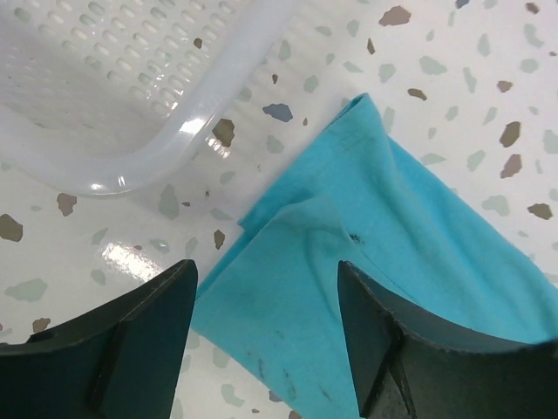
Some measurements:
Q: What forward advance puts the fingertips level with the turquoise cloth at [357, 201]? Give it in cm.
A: About 8 centimetres
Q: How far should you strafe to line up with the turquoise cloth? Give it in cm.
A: Right by 6 centimetres
